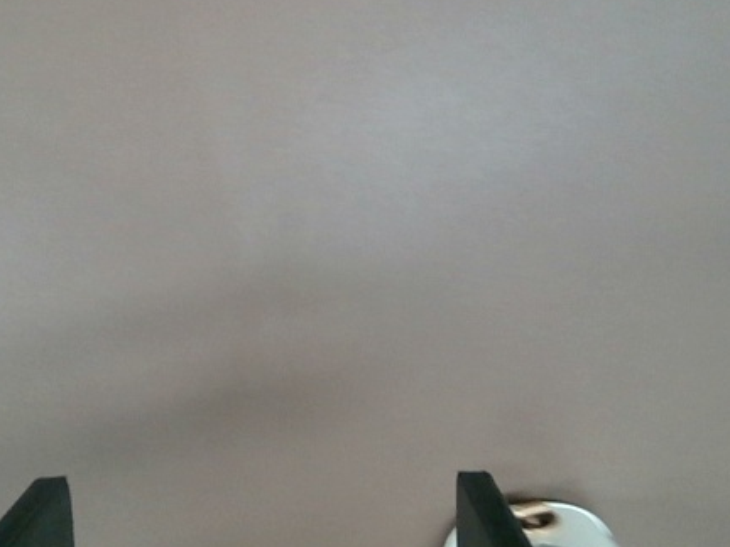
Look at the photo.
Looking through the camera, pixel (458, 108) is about 524 mm away.
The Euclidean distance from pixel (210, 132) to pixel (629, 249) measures 350 mm.
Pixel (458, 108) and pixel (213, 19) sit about 209 mm from each other.
